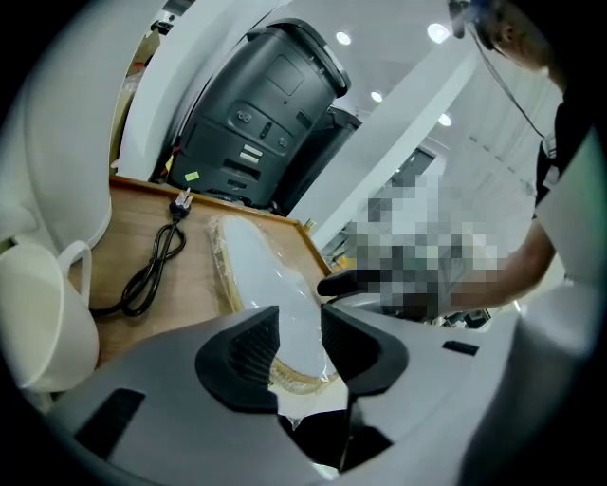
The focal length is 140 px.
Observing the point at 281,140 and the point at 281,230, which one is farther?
the point at 281,140

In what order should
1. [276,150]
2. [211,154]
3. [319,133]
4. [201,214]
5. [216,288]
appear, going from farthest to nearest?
[319,133], [276,150], [211,154], [201,214], [216,288]

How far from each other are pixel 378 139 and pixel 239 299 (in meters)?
0.825

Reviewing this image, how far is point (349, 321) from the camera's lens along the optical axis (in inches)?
2.81

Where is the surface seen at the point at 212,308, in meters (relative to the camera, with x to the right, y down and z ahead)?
(-0.102, 0.080, 0.140)

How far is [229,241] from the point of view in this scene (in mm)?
189

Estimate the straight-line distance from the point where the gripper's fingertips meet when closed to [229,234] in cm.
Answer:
15.7

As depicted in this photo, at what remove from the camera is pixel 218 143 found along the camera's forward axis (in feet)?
1.619

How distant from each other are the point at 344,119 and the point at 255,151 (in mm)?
719

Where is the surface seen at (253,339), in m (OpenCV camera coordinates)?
(-0.026, 0.055, 0.066)

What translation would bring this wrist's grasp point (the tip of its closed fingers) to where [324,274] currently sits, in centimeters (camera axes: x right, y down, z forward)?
(4.8, 3.3, 22.3)

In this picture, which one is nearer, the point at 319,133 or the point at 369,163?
the point at 369,163

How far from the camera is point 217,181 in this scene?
2.000ft

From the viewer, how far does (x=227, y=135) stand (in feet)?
1.593

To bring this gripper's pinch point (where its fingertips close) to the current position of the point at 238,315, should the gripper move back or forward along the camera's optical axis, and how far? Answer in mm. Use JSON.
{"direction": "back", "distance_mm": 34}

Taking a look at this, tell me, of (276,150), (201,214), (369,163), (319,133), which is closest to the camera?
(201,214)

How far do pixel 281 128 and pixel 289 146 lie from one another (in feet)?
0.375

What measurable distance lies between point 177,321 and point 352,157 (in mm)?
837

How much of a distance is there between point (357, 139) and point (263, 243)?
763 millimetres

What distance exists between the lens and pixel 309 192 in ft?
2.661

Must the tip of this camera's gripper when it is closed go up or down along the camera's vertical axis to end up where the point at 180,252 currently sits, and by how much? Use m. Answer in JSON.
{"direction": "up", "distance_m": 0.036}

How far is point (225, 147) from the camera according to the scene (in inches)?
20.41

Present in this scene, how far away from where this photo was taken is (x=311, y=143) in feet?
3.203

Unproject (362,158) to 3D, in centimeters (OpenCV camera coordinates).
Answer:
(30.0, -39.5, 61.5)

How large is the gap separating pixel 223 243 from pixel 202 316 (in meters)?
0.097

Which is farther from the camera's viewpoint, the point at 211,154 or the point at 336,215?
the point at 336,215

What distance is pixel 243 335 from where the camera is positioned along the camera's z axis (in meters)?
0.058
